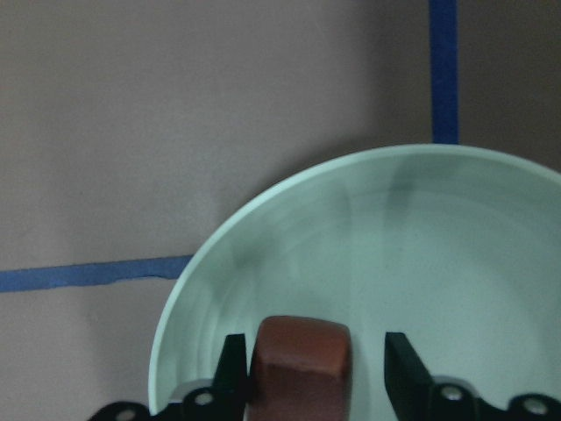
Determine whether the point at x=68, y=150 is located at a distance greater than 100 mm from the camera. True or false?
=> True
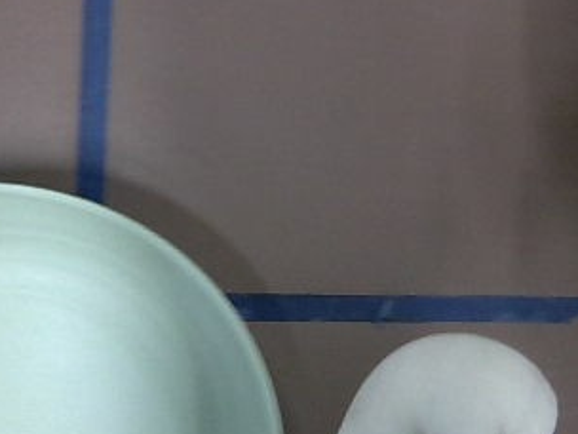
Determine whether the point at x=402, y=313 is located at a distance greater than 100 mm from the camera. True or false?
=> True
